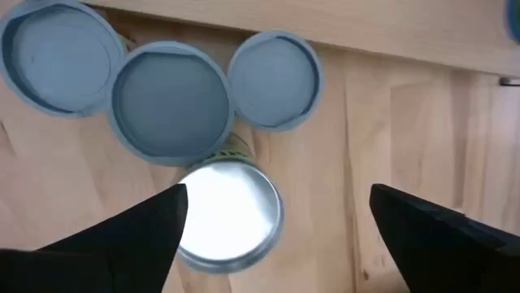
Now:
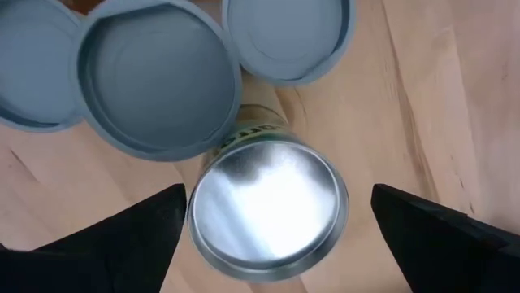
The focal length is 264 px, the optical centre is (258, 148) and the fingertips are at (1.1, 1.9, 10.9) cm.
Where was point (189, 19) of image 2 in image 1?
[205, 67]
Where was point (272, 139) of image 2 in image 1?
[242, 163]
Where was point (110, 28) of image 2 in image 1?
[146, 58]
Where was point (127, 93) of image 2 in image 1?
[144, 105]
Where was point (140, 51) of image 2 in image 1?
[163, 79]
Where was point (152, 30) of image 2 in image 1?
[176, 68]
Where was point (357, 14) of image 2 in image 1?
[324, 90]
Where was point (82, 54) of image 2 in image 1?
[123, 70]
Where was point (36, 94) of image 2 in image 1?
[60, 84]
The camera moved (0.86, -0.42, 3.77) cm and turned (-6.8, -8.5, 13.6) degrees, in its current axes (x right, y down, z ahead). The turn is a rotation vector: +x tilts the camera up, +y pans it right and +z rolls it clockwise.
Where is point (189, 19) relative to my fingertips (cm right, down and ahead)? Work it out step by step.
In image 1: (205, 67)
Lens distortion: small
Corrected for the turn = (205, 67) rotated by (6.8, 8.5, -13.6) degrees = (222, 45)
Parallax in x = 222 − 189 = 33 px
Pixels from centre = 222 − 258 = -36 px
Depth = (focal length × move right − pixels from centre × move ahead) / parallax = (264 × 0.86 − (-36) × 3.77) / 33 = (227.04 − (-135.72)) / 33 = 362.76 / 33 = 11.0 cm
Right of the camera = (x − centre x) × depth / focal length = (189 − 258) × 11.0 / 264 = -2.9 cm
Down from the camera = (y − centre y) × depth / focal length = (19 − 148) × 11.0 / 264 = -5.4 cm
From the fingertips = (right, down, depth) − fingertips = (-2.9, -5.4, 11.0) − (1.1, 1.9, 10.9) = (-4.0, -7.3, 0.1) cm
Between the fingers? no
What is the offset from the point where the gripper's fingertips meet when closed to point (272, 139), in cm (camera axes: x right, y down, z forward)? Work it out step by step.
In image 1: (242, 163)
Lens distortion: small
Corrected for the turn = (242, 163) rotated by (6.8, 8.5, -13.6) degrees = (281, 131)
Parallax in x = 281 − 272 = 9 px, too small to triangulate
Depth by eye ≈ 10.3 cm
Right of the camera = (x − centre x) × depth / focal length = (272 − 258) × 10.3 / 264 = 0.5 cm
Down from the camera = (y − centre y) × depth / focal length = (139 − 148) × 10.3 / 264 = -0.4 cm
From the fingertips = (right, down, depth) − fingertips = (0.5, -0.4, 10.3) − (1.1, 1.9, 10.9) = (-0.6, -2.3, -0.6) cm
Between the fingers? no
